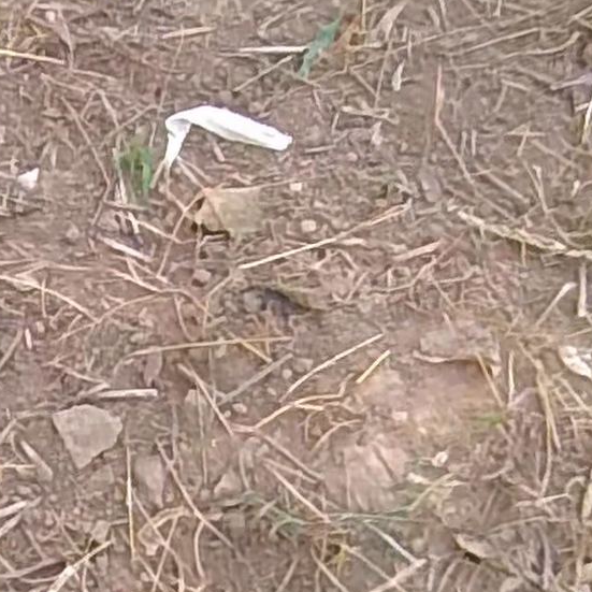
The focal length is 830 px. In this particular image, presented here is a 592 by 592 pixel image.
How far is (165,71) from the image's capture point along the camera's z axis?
2.120 feet

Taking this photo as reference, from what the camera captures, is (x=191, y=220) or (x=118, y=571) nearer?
(x=118, y=571)

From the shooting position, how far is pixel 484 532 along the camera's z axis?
1.585 ft

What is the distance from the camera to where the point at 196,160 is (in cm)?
61.7

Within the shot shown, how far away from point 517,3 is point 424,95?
130 mm

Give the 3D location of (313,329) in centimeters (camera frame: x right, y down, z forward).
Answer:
(1.0, 2.1, 52.7)

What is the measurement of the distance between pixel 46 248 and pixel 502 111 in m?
0.36

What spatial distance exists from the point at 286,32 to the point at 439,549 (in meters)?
0.42

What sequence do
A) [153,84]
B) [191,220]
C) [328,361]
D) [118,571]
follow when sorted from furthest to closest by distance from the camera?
[153,84]
[191,220]
[328,361]
[118,571]

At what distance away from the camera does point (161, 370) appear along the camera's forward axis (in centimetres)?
51.5

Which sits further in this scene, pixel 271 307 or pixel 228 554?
pixel 271 307

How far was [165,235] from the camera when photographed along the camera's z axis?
57.2 cm

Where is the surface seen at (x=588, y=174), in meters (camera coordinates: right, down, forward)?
(0.211, -0.088, 0.625)

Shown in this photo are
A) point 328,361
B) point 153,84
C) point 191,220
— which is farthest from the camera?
point 153,84

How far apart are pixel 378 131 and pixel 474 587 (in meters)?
0.33

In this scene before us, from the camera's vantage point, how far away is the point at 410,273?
56.6 centimetres

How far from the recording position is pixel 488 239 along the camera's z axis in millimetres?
584

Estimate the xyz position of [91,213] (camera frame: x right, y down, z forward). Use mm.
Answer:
(-147, -60, 590)

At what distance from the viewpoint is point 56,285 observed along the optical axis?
55.0 cm

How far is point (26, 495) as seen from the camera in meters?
0.48

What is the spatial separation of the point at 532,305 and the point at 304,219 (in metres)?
0.16

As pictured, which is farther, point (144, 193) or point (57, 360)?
point (144, 193)

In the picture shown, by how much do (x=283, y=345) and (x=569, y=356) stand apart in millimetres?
180
